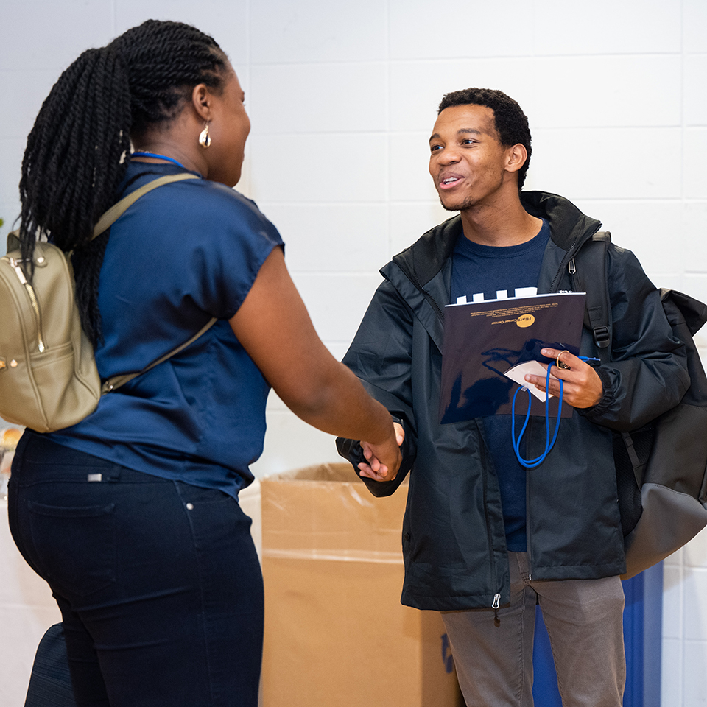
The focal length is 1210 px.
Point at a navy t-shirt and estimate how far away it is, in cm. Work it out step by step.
Position in the image: (158, 315)
Opposite edges: (173, 477), (182, 171)
Size in pixels = √((182 − 173)² + (477 − 171)²) = 306 px
Real size ≈ 41.9 cm
Distance = focal length × real size / size in pixels = 1210 × 41.9 / 306 = 165.7 cm
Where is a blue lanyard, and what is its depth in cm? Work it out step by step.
Position in the image: (547, 419)
Opposite edges: (519, 460), (581, 356)
Size in pixels = √((581 − 519)² + (460 − 356)²) = 121 px
Real size ≈ 22.9 cm
Distance = focal length × real size / size in pixels = 1210 × 22.9 / 121 = 229.0 cm
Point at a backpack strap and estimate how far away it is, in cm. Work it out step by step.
Position in the image: (600, 314)
Opposite edges: (587, 241), (638, 487)
Size in pixels = √((638 − 587)² + (487 − 241)²) = 251 px
Real size ≈ 48.0 cm
Distance = focal length × real size / size in pixels = 1210 × 48.0 / 251 = 231.4 cm
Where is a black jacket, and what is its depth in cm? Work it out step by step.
Position in the image: (462, 451)
Opposite edges: (477, 605), (548, 195)
Size in pixels = √((548 − 477)² + (605 − 195)²) = 416 px
Real size ≈ 79.6 cm
Distance = focal length × real size / size in pixels = 1210 × 79.6 / 416 = 231.5 cm
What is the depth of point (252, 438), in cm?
171.3
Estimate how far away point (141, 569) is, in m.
1.616
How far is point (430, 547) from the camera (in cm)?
231.1
